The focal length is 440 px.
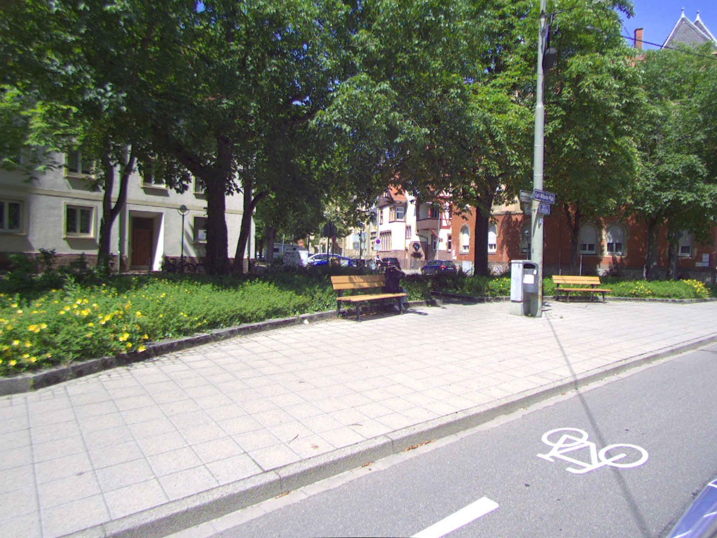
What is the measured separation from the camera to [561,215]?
3544 cm

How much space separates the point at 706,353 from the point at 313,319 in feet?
22.8

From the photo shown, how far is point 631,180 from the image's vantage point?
52.0 feet

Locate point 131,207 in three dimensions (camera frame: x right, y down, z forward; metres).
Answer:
(-12.76, -3.32, 25.26)

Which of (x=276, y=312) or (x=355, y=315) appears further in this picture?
(x=355, y=315)

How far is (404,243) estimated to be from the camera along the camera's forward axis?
6085 cm

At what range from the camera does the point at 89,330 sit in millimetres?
5037

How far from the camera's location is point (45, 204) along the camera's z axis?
22.2 m

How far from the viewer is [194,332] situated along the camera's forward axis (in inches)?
247

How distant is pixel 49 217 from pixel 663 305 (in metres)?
26.7

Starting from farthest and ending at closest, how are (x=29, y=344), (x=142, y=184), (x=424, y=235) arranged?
(x=424, y=235) → (x=142, y=184) → (x=29, y=344)

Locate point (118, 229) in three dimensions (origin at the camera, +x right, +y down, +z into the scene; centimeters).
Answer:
(-1321, -210, 2465)

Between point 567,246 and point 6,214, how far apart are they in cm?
3636

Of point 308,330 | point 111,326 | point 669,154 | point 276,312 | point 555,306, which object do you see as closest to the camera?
point 111,326

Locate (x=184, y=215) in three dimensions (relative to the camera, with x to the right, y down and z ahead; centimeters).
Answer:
(-1058, -313, 2729)

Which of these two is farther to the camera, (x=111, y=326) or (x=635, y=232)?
(x=635, y=232)

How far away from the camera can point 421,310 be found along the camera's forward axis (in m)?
10.4

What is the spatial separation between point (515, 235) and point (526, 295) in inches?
1037

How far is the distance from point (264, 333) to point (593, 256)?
34883 mm

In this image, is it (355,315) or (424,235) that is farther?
(424,235)

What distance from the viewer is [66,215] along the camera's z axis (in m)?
27.1

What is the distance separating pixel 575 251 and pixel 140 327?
32.9 metres

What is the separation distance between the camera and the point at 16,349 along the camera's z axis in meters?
4.34
